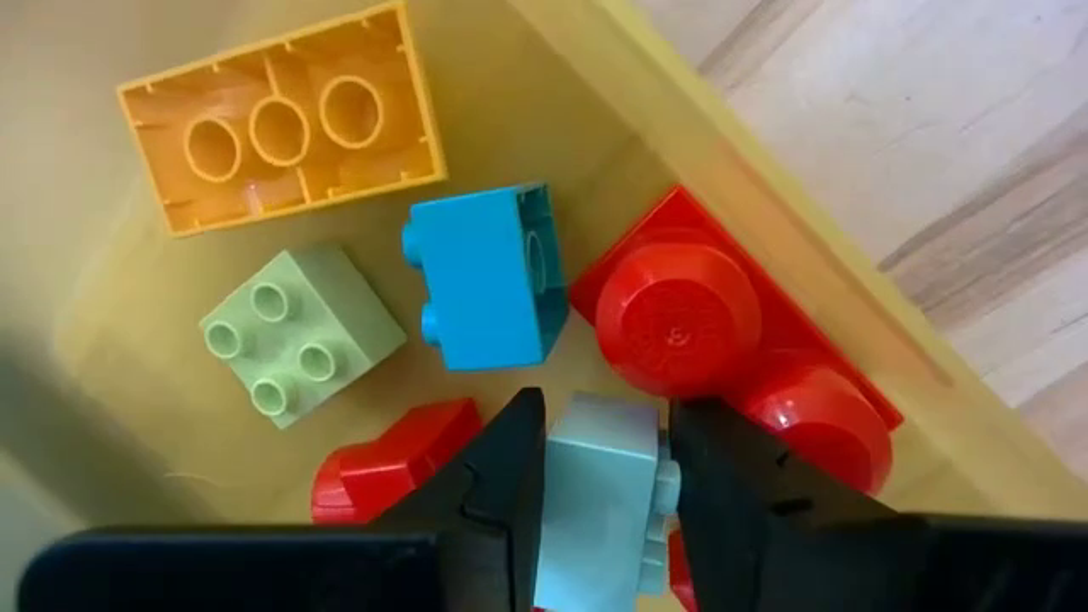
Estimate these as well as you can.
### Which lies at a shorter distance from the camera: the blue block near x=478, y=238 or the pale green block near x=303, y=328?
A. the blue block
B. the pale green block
A. the blue block

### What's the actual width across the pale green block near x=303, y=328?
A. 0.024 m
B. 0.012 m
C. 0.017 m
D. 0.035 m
D. 0.035 m

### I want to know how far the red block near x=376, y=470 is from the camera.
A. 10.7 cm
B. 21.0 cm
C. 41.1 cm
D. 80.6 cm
A. 10.7 cm

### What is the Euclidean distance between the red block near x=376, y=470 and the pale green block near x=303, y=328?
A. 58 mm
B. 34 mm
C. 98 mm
B. 34 mm

